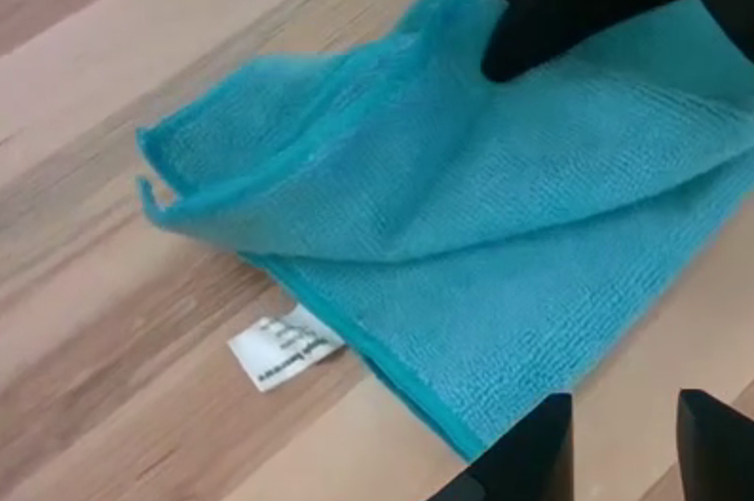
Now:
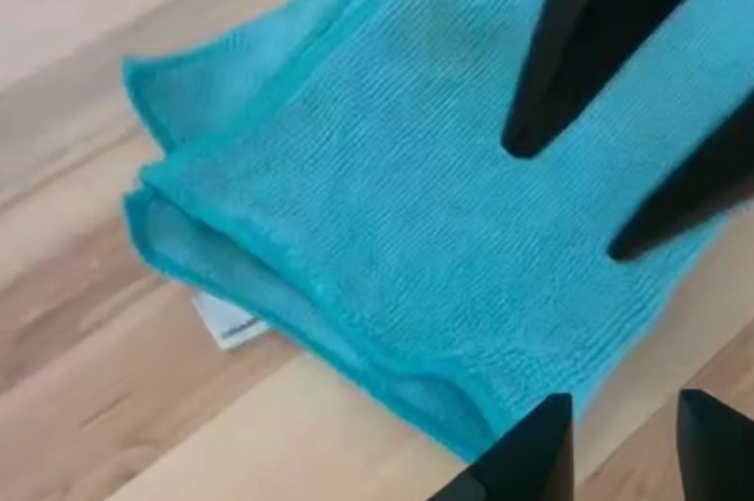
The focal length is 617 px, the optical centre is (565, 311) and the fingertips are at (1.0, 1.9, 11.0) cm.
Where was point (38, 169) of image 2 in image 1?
[80, 235]
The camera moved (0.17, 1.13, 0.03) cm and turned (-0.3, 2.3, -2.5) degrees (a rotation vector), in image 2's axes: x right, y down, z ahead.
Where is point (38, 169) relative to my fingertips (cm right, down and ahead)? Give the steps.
Match in image 1: (80, 235)
Lens distortion: small
Corrected for the turn = (80, 235) rotated by (0.3, -2.3, 2.5) degrees = (42, 207)
Shift in y = 207 - 169 = 38 px
Pixels from centre = 207 - 311 = -104 px
Depth = (focal length * move down - pixels from centre * move ahead) / shift = (617 * 1.13 - (-104) * 0.03) / 38 = (697.21 - (-3.12)) / 38 = 700.33 / 38 = 18.4 cm
Right of the camera: about -15.9 cm
Down from the camera: about -4.3 cm
From the fingertips = (right, down, depth) - fingertips = (-15.9, -4.3, 18.4) - (1.0, 1.9, 11.0) = (-16.9, -6.2, 7.4) cm
Between the fingers? no
